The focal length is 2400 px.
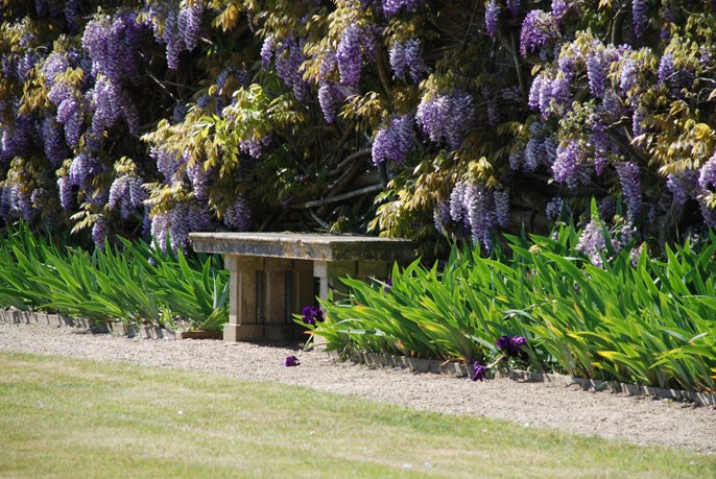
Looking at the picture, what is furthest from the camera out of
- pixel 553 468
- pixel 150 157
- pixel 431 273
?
pixel 150 157

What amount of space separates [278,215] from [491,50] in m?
3.47

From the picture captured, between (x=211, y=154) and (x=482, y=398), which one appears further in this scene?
(x=211, y=154)

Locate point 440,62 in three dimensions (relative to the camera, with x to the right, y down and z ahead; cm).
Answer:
(51, -110, 1484)

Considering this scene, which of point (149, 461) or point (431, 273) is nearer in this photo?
point (149, 461)

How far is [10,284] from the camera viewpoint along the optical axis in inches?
717

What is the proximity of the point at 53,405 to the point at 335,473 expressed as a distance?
284 cm

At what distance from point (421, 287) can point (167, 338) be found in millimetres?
3155

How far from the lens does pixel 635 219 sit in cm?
1306

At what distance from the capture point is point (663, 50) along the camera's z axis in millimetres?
12791

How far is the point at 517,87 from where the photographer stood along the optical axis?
14686mm

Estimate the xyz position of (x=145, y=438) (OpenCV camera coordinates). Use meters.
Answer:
(-0.80, 0.75, 9.00)

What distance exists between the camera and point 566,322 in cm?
1146

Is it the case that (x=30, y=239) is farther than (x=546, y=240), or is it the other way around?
(x=30, y=239)

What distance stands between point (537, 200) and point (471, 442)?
18.9 feet

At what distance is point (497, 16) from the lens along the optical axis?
563 inches

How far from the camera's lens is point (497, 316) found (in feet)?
40.0

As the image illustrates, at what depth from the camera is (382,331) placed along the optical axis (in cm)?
1298

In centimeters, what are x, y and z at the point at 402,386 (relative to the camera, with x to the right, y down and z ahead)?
(22, 72, 1180)

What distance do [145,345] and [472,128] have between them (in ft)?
8.05

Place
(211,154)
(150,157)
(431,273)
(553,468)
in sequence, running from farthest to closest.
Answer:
1. (150,157)
2. (211,154)
3. (431,273)
4. (553,468)

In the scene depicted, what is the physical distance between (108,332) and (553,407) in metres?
6.50

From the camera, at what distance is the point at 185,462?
8.19 m
